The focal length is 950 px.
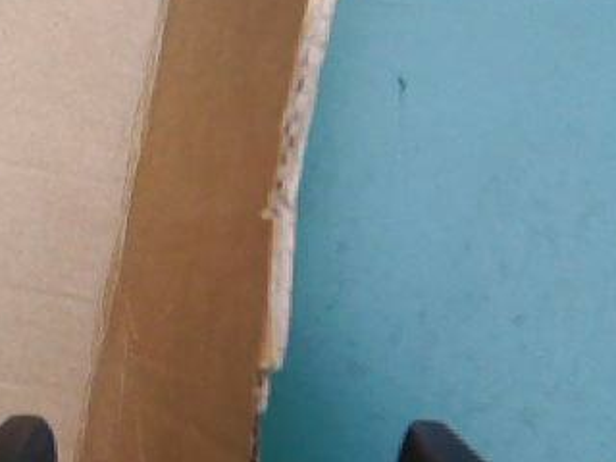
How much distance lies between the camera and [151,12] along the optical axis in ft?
0.777

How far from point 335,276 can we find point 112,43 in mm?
81

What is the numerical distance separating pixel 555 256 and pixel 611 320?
0.063 ft

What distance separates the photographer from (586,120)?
0.238 metres

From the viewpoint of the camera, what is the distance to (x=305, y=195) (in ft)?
0.766

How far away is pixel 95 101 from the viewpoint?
0.234 meters

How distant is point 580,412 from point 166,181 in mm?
110

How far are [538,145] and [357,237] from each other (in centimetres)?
4.9

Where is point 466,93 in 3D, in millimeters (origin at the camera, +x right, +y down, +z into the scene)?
(38, -34, 238)

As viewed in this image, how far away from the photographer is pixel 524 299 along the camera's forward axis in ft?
0.760

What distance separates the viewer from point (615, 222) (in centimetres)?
23.5

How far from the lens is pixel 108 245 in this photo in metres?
0.229

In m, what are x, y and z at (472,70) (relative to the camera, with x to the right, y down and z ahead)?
(0.040, -0.039, 0.238)

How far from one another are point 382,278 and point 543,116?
0.055 metres

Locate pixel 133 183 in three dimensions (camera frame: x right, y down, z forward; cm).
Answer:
(-4.3, -1.2, 23.1)

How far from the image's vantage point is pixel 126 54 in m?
0.236

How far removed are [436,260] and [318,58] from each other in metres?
0.057

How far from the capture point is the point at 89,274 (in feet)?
0.750
